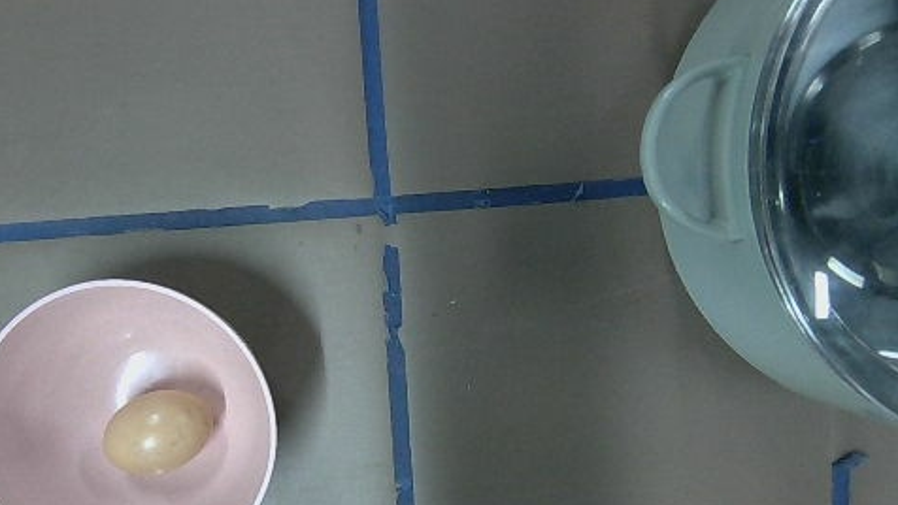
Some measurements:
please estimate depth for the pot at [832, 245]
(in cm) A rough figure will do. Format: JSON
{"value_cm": 41}
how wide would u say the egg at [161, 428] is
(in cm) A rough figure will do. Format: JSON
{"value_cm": 5}
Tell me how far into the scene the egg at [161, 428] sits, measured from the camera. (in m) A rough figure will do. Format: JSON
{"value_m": 0.45}
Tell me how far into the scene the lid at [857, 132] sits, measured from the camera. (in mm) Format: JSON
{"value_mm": 412}
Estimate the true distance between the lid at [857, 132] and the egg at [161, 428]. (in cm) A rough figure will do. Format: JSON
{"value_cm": 37}
